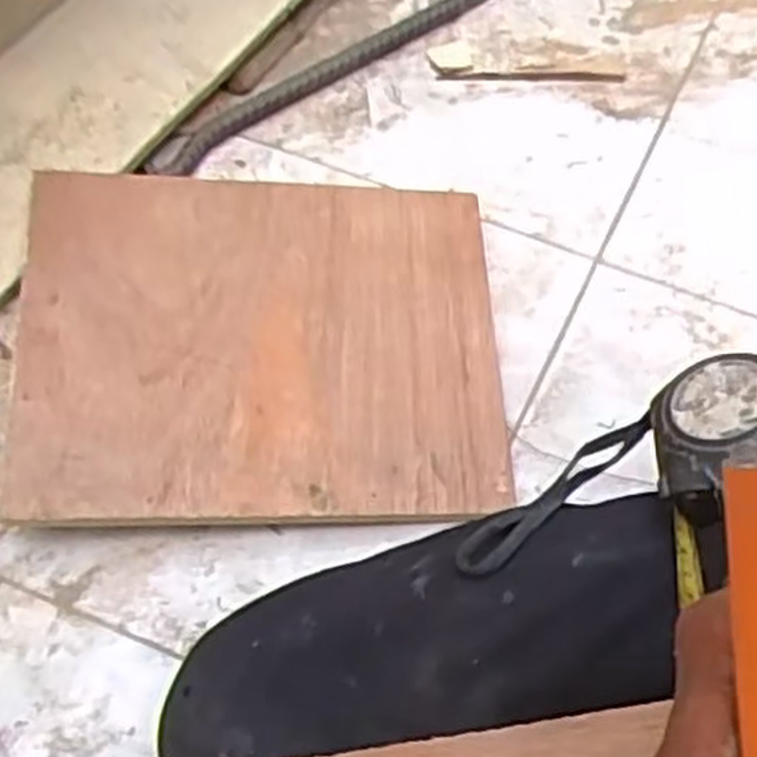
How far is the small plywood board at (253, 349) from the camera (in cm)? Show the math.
Edge pixels: (14, 349), (496, 349)
Physical span: about 31.4 cm
Span in the image = 496 - 14 = 482 px
Focal length: about 1000 px
Distance from the camera = focal length * physical span / span in the image = 1000 * 31.4 / 482 = 65.1 cm
